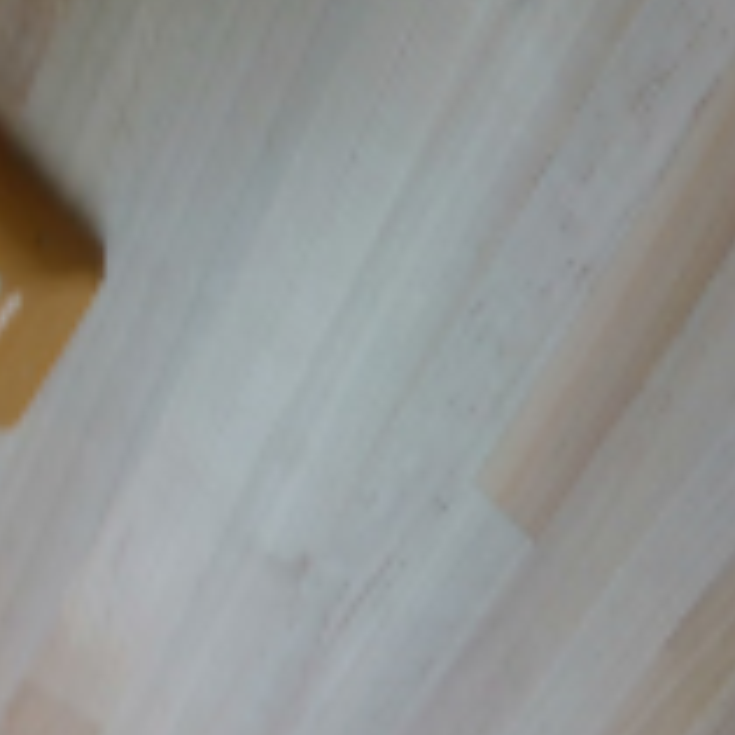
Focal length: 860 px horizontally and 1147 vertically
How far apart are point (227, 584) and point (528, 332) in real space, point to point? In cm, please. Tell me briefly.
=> Roughly 12.4 centimeters.
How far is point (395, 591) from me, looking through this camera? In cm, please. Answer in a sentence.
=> That's 31.7 centimeters.
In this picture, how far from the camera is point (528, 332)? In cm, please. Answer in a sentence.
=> Its depth is about 28.8 centimeters.
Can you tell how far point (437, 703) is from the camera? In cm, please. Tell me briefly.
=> About 33.6 centimeters from the camera.
